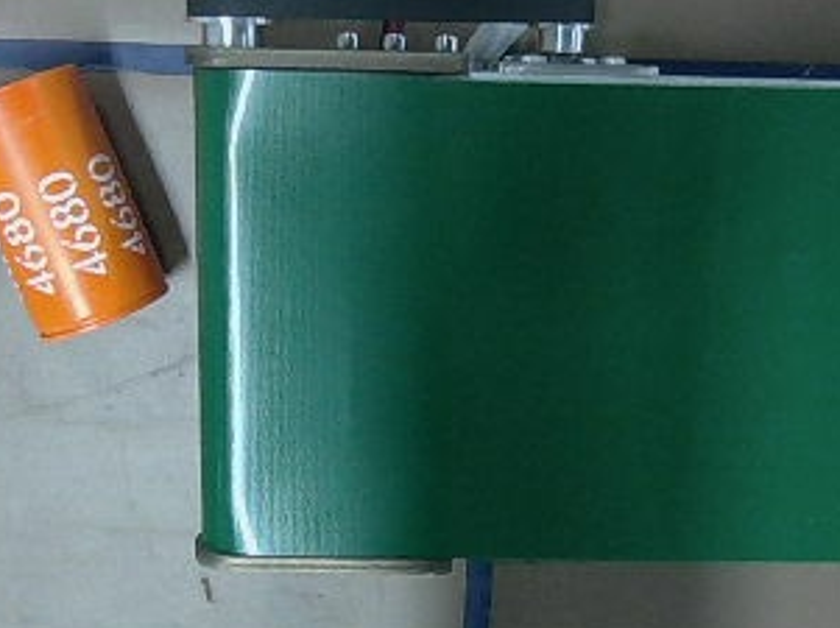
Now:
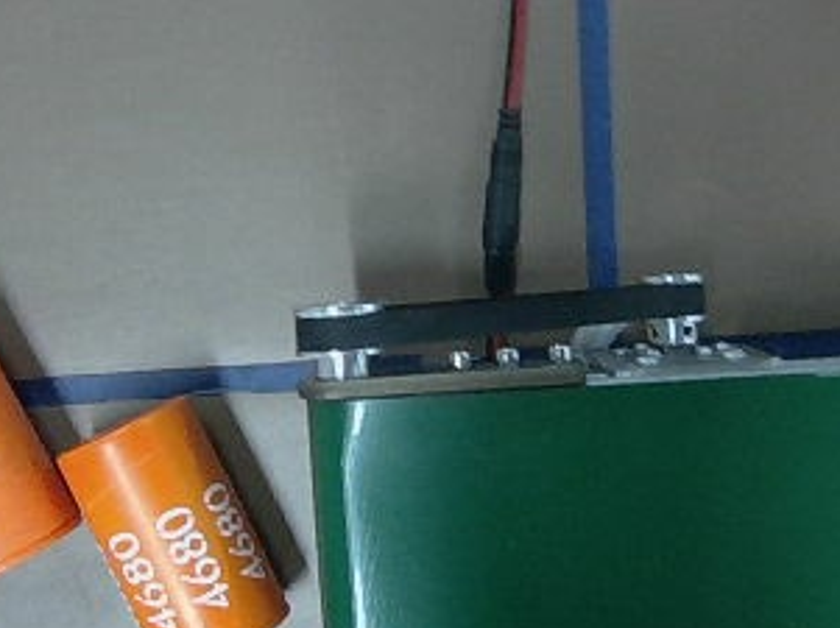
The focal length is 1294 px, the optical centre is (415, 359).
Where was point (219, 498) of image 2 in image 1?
[103, 168]
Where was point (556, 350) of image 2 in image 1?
[444, 39]
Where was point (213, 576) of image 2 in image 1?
[93, 243]
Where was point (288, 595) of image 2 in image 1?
[169, 278]
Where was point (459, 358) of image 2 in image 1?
[348, 38]
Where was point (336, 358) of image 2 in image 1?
[225, 25]
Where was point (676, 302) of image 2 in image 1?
[568, 9]
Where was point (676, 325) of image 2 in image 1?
[565, 32]
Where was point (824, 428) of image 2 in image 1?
[694, 137]
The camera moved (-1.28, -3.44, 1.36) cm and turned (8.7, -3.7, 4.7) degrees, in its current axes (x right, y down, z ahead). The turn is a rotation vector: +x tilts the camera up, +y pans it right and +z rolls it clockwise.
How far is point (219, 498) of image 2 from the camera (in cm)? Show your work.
Match in image 1: (103, 168)
Lens distortion: small
Without the rotation = (103, 168) rotated by (-8.7, 3.7, -4.7) degrees = (186, 389)
Shift in y = 389 - 498 = -109 px
Pixels from centre = 389 - 359 = 30 px
Depth = (focal length * move down - pixels from centre * move ahead) / shift = (1294 * (-3.44) - 30 * 1.36) / (-109) = (-4451.36 - 40.8) / (-109) = -4492.16 / (-109) = 41.2 cm
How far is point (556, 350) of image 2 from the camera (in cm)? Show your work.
Match in image 1: (444, 39)
Lens distortion: small
Without the rotation = (444, 39) rotated by (-8.7, 3.7, -4.7) degrees = (508, 236)
Shift in y = 236 - 350 = -114 px
Pixels from centre = 236 - 359 = -123 px
Depth = (focal length * move down - pixels from centre * move ahead) / shift = (1294 * (-3.44) - (-123) * 1.36) / (-114) = (-4451.36 - (-167.28)) / (-114) = -4284.08 / (-114) = 37.6 cm
